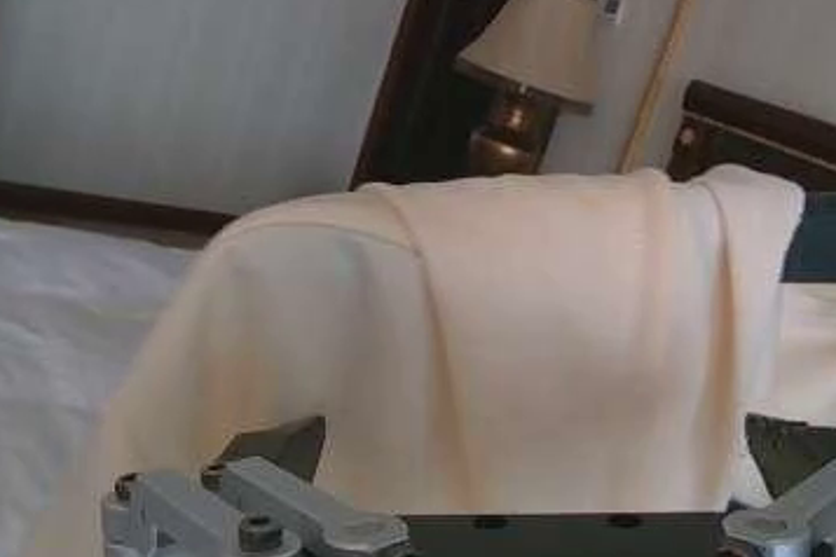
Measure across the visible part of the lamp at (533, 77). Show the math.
True size ≈ 36.1 cm
Edge pixels: (468, 73), (592, 81)
Size in the image = sqrt((592 - 468)^2 + (81 - 73)^2) = 124 px
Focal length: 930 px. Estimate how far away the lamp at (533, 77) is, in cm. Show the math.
Depth = focal length * true size / size in the image = 930 * 36.1 / 124 = 270.8 cm
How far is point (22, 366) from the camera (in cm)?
109.6
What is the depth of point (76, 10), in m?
3.23
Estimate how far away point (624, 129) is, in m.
2.73
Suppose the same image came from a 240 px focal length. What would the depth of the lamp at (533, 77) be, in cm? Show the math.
Depth = focal length * true size / size in the image = 240 * 36.1 / 124 = 69.9 cm
